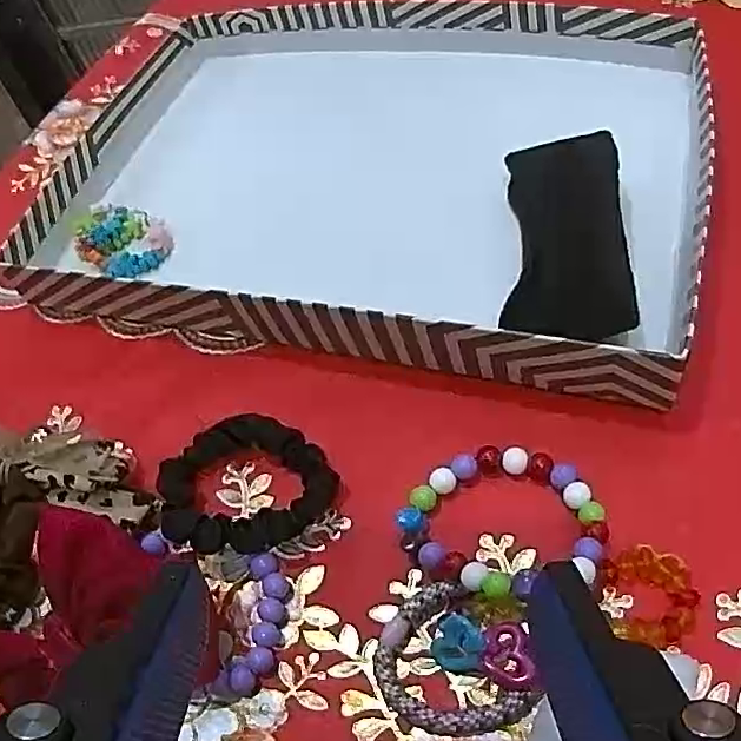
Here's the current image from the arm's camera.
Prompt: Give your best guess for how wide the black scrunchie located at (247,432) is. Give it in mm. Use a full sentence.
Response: The physical width of the black scrunchie located at (247,432) comes out to 65mm.

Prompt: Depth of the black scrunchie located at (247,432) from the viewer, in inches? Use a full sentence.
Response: The black scrunchie located at (247,432) appears at a camera distance of 11.0in.

